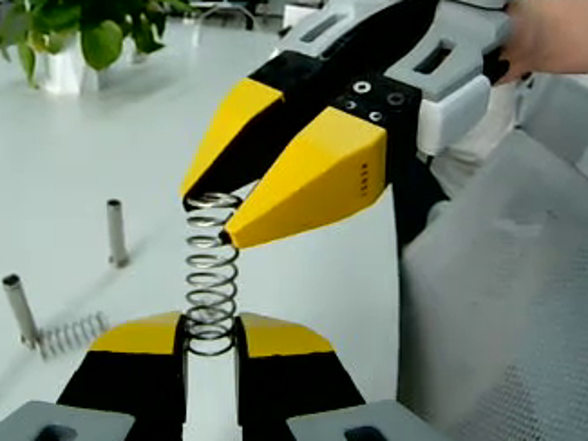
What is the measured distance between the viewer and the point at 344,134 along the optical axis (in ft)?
0.326

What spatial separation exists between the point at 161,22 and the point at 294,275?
1.957ft

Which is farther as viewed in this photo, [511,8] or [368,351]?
[368,351]

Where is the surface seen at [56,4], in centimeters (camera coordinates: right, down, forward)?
(-37.1, -34.4, 45.7)

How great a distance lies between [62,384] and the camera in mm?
186

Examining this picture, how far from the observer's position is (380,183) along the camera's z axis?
0.108 meters

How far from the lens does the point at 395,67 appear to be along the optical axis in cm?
11.6

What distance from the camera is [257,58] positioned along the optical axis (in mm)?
1082

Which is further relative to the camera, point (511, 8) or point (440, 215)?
point (440, 215)

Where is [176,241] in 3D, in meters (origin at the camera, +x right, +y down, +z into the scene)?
(-0.101, 0.020, 0.324)

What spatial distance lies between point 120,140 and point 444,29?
45.4 centimetres

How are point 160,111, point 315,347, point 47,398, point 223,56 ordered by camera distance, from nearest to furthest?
point 315,347 → point 47,398 → point 160,111 → point 223,56

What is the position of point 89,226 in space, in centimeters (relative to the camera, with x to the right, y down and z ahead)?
(-18.2, 1.1, 31.2)

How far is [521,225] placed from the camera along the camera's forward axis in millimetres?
244

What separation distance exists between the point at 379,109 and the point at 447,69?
31 millimetres

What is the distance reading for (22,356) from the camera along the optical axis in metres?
0.189

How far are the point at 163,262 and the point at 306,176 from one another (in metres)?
0.234

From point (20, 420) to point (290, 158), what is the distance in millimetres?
86

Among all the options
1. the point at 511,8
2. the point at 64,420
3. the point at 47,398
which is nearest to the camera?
the point at 64,420

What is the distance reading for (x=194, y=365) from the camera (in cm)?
22.6

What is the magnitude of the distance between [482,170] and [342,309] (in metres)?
0.165

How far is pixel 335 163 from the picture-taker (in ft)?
0.312

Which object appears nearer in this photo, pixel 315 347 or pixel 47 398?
pixel 315 347
